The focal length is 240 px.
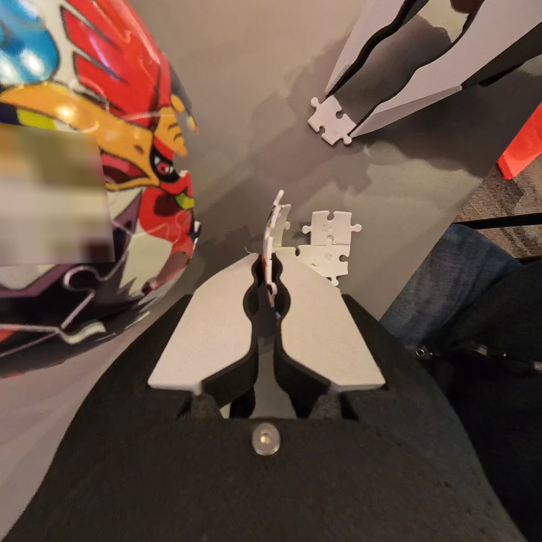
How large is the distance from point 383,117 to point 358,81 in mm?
49

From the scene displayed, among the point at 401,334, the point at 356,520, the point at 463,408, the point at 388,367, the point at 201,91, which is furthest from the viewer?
the point at 401,334

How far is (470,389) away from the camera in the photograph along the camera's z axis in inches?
7.16

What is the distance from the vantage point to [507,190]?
1.216 m

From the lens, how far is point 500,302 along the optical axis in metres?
0.207

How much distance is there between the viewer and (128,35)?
52mm

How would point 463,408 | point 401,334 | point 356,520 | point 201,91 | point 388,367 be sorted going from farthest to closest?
point 401,334 → point 463,408 → point 201,91 → point 388,367 → point 356,520

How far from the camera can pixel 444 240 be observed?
266 mm

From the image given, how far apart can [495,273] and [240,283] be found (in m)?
0.298

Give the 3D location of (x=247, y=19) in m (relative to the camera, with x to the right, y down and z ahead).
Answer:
(-0.016, -0.171, 0.164)

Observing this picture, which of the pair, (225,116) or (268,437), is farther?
(225,116)

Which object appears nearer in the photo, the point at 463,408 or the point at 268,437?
the point at 268,437

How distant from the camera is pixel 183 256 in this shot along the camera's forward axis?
0.078m

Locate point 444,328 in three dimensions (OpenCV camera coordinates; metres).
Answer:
(0.173, 0.058, 0.241)

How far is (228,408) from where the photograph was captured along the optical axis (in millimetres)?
164

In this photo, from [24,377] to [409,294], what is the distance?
1.034 ft

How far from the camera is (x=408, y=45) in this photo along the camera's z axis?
0.193 m

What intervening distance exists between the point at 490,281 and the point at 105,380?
1.111 feet

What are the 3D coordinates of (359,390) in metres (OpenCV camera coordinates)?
(0.023, 0.031, 0.062)

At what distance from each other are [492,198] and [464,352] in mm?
1425

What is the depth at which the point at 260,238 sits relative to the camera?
171mm

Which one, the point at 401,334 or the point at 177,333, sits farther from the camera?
the point at 401,334

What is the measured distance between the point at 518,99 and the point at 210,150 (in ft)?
0.922
